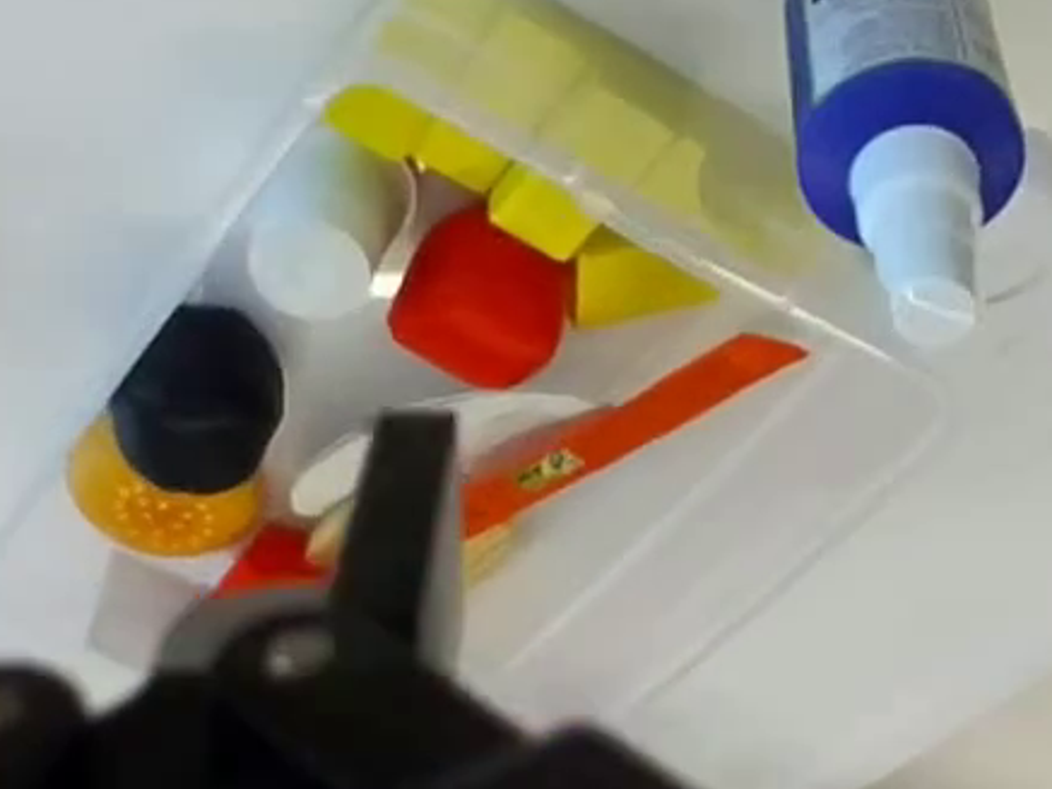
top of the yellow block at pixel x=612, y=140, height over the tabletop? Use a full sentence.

Measured up from the tabletop, the highest point of the yellow block at pixel x=612, y=140 is at 9.6cm.

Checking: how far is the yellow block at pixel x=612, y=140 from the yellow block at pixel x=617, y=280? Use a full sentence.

The distance from the yellow block at pixel x=612, y=140 to the yellow block at pixel x=617, y=280 is 8.0cm.

